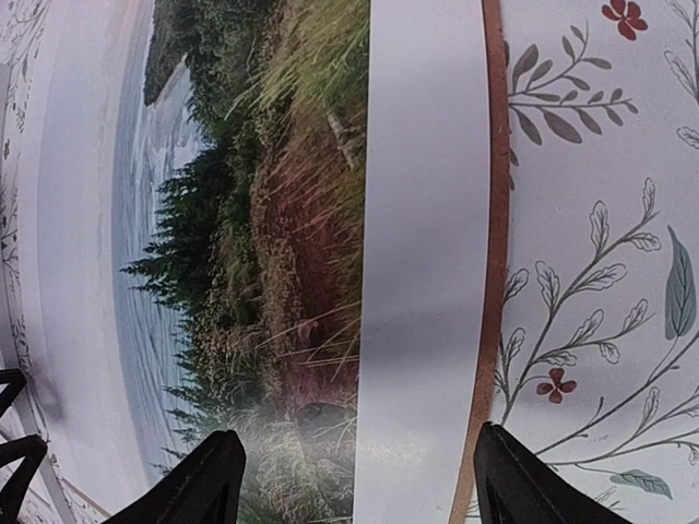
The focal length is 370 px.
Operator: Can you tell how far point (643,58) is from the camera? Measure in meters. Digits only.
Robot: 0.081
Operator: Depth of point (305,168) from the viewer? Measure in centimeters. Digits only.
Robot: 11.8
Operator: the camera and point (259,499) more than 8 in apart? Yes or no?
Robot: No
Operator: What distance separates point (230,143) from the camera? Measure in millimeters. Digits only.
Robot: 127
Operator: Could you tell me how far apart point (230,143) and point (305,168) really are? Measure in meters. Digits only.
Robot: 0.033
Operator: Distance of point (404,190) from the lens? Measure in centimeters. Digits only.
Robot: 10.9
